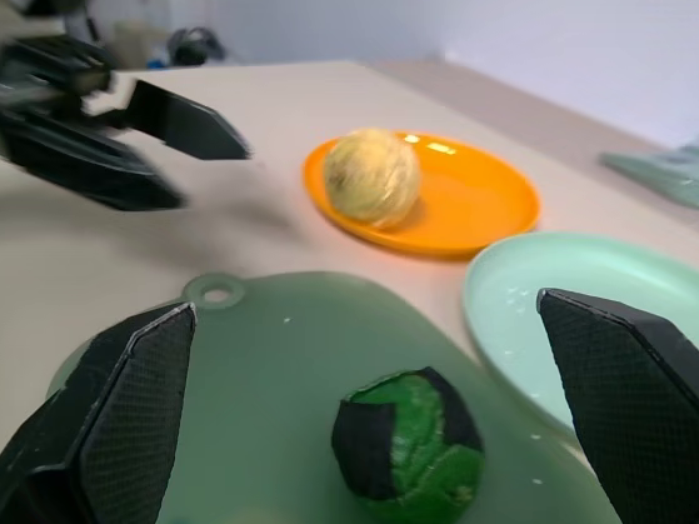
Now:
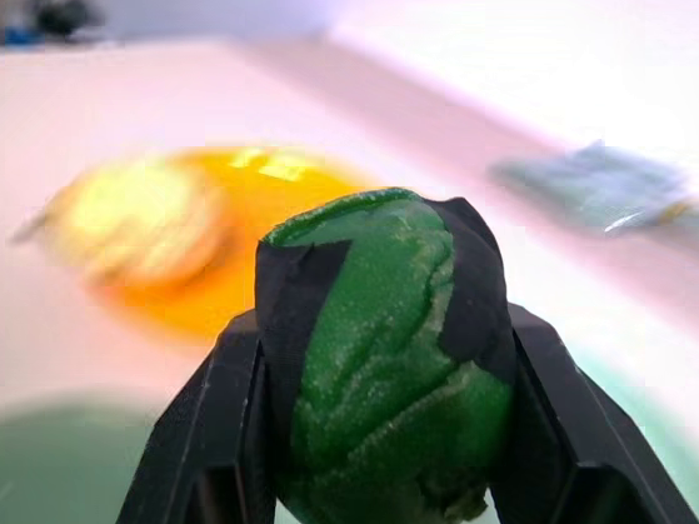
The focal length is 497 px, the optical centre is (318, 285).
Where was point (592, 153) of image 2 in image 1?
[696, 144]
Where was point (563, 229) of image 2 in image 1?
[667, 200]
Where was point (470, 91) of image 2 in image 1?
[578, 101]
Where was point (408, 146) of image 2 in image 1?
[527, 139]
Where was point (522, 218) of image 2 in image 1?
[629, 191]
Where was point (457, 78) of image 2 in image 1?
[565, 89]
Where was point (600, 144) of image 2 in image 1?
out of view
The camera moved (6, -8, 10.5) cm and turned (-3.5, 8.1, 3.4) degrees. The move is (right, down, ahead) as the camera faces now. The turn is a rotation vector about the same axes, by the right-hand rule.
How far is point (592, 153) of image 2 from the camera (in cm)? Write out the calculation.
Same point in image 1: (696, 144)
Lens distortion: small
With the camera's turn undone = (696, 144) rotated by (3.5, -8.1, -3.4) degrees = (592, 106)
Shift in y = 106 - 153 = -47 px
Pixels from centre = 106 - 285 = -179 px
Depth = (focal length × move down - pixels from centre × move ahead) / shift = (497 × (-8) - (-179) × 10.5) / (-47) = (-3976 - (-1879.5)) / (-47) = -2096.5 / (-47) = 44.6 cm
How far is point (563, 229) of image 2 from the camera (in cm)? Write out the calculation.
Same point in image 1: (667, 200)
Lens distortion: small
With the camera's turn undone = (667, 200) rotated by (3.5, -8.1, -3.4) degrees = (569, 159)
Shift in y = 159 - 229 = -70 px
Pixels from centre = 159 - 285 = -126 px
Depth = (focal length × move down - pixels from centre × move ahead) / shift = (497 × (-8) - (-126) × 10.5) / (-70) = (-3976 - (-1323)) / (-70) = -2653 / (-70) = 37.9 cm
